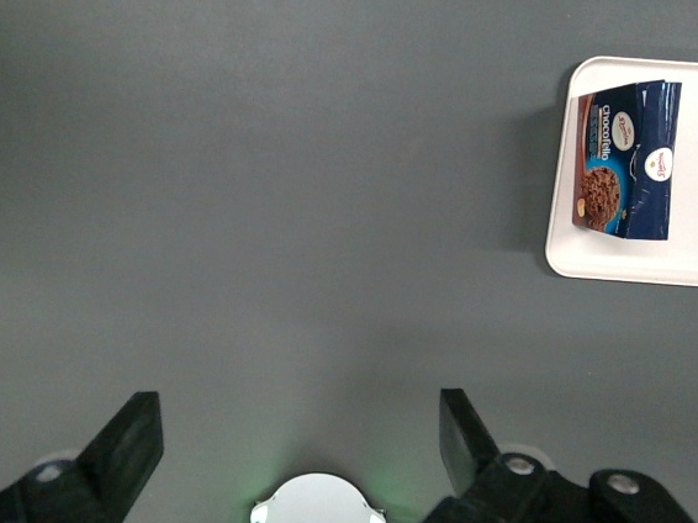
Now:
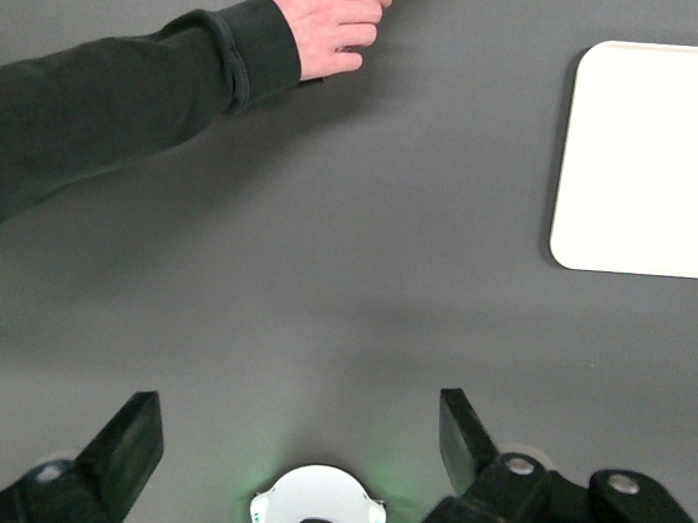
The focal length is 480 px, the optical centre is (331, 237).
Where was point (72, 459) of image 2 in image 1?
on the gripper
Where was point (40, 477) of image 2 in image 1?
on the gripper
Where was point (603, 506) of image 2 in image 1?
on the gripper
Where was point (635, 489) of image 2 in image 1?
on the gripper
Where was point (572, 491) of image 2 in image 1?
on the gripper
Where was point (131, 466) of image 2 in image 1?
on the gripper
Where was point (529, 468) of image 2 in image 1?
on the gripper
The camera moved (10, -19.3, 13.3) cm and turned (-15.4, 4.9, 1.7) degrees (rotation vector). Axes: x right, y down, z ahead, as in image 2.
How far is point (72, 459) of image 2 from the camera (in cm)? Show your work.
In image 1: it moves with the camera, so can't triangulate
Depth by eye ~ 11.0 cm
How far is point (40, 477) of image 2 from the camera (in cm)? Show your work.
In image 1: it moves with the camera, so can't triangulate
Depth by eye ~ 10.2 cm
